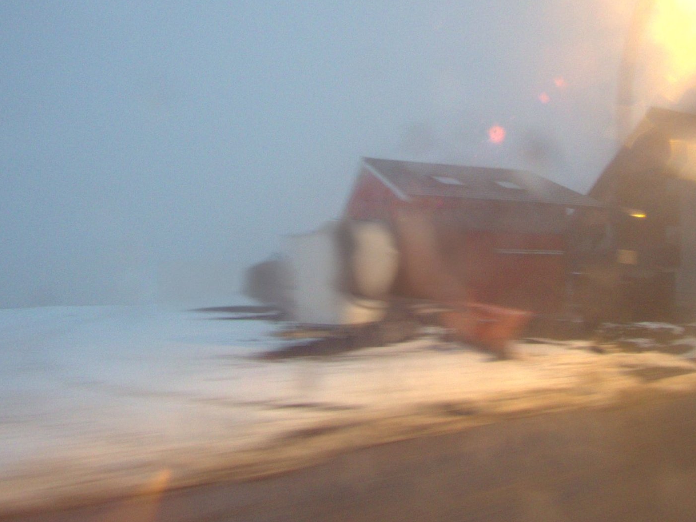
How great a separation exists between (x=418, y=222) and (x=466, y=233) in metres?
2.22

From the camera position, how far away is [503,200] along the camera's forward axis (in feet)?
68.8

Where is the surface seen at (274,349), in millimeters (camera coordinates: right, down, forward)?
(-1476, 1735, 9959)

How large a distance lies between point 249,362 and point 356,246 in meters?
2.97

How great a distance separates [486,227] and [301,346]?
12977 millimetres

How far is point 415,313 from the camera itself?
11.0 meters

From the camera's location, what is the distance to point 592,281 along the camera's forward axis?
16830mm

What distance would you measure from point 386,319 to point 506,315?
259 centimetres

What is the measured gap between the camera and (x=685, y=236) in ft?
84.3

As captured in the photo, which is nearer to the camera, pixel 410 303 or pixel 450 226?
pixel 410 303

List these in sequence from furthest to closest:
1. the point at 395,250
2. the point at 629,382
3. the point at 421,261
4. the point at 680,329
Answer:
the point at 680,329 → the point at 421,261 → the point at 395,250 → the point at 629,382

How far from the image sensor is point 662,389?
21.0ft

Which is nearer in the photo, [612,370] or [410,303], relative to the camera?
[612,370]

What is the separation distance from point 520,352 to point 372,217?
40.9 ft

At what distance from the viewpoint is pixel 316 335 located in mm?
9672

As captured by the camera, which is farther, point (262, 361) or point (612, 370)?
point (262, 361)

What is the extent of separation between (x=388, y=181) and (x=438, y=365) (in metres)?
13.2

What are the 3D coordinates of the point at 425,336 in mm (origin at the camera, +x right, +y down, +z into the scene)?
(1796, 1673, 11198)

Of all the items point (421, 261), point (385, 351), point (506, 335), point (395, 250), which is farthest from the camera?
point (421, 261)

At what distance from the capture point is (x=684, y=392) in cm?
660

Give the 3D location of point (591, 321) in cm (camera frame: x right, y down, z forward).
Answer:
(839, 201, 1658)

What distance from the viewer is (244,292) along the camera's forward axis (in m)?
23.7

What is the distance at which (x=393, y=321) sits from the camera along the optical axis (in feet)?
33.7
